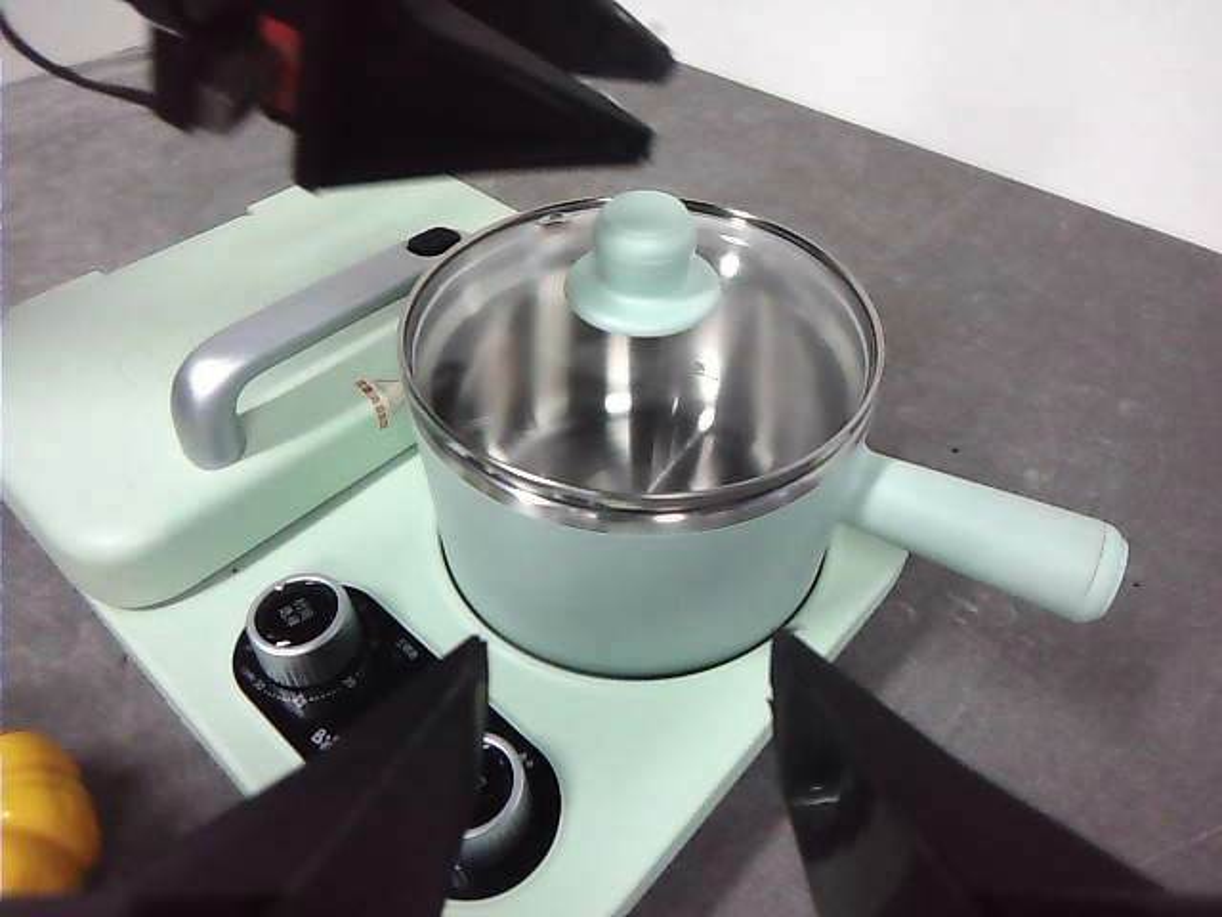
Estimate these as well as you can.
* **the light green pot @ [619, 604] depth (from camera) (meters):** 0.26
